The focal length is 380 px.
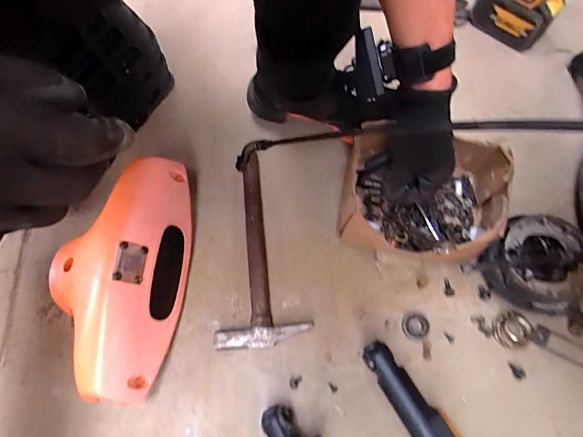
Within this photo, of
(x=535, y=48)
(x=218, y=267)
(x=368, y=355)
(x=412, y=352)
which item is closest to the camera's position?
(x=368, y=355)

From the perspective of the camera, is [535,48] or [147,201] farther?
[535,48]

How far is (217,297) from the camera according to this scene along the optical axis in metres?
0.510

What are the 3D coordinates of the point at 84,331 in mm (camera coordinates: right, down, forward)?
(-230, 126, 429)

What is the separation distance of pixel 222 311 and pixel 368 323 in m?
0.191

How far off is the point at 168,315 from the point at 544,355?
0.469 m

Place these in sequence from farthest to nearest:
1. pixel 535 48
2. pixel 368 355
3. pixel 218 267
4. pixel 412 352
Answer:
pixel 535 48
pixel 218 267
pixel 412 352
pixel 368 355

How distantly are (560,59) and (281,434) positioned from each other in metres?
0.723

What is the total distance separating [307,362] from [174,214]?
256 mm

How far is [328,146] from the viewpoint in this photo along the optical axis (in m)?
0.576

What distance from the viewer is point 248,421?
45.2cm

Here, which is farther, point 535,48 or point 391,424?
point 535,48

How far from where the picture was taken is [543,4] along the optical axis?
0.574m

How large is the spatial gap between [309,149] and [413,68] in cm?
23.7

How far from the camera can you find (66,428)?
46.0 cm

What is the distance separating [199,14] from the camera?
69.9 cm

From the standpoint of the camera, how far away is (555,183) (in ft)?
1.801

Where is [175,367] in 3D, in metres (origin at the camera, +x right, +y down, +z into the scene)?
(-0.145, 0.187, 0.480)

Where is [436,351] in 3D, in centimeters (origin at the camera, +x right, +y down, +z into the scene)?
(18.4, 16.8, 48.0)

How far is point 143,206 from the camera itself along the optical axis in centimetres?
47.2

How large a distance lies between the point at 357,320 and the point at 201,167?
0.324 metres

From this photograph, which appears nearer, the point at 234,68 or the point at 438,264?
the point at 438,264

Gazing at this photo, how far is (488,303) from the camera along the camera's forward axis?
0.488m
